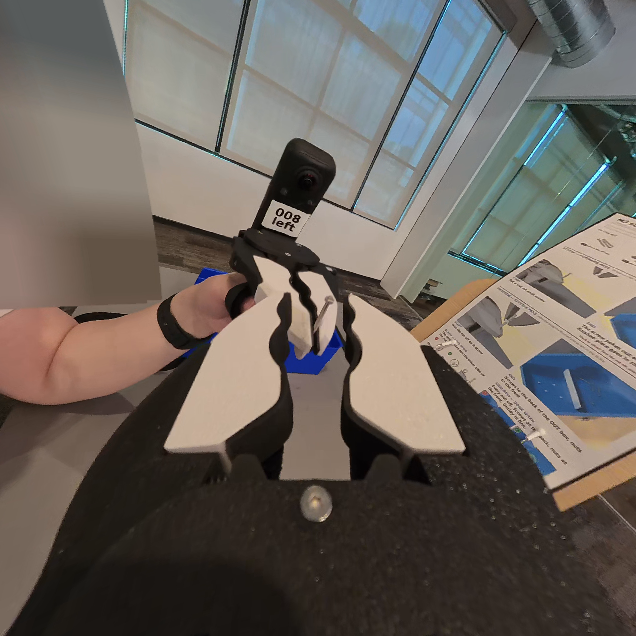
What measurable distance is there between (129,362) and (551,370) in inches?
22.75

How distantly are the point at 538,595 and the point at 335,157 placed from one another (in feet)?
10.665

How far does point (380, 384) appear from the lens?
0.078 meters

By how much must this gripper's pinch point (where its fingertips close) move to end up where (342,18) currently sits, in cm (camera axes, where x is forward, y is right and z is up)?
(204.2, 20.3, 244.3)

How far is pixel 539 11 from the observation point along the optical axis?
6.496 ft

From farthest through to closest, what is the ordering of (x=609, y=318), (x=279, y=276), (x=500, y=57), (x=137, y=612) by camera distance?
(x=500, y=57), (x=609, y=318), (x=279, y=276), (x=137, y=612)

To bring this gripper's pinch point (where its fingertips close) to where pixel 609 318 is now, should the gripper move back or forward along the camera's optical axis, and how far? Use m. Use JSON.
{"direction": "forward", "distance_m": 0.234}

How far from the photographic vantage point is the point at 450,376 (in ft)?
0.266

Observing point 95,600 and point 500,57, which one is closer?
point 95,600

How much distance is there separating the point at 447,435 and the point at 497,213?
4912mm

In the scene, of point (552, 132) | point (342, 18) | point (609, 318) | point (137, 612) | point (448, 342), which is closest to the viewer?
point (137, 612)

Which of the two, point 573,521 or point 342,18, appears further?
point 342,18

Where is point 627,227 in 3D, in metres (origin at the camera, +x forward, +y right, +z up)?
(0.444, 0.515, 0.151)

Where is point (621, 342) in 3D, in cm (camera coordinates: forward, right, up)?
(35.5, 40.3, -3.3)

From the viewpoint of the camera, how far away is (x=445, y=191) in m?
3.161

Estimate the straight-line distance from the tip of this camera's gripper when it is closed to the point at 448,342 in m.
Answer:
0.445

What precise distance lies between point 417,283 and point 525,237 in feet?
7.648

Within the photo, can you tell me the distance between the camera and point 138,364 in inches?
13.42

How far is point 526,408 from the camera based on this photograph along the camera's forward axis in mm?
387

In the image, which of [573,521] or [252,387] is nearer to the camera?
[252,387]

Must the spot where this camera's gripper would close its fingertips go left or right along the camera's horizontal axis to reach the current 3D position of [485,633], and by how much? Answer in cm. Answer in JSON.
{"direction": "right", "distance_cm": 2.3}

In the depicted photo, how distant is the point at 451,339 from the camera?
1.669 feet

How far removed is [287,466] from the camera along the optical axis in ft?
1.343

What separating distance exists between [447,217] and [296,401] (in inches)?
129.68

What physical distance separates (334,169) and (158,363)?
31.8cm

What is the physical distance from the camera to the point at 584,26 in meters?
2.014

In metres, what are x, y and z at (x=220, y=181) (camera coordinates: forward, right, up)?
(2.526, -0.920, 1.296)
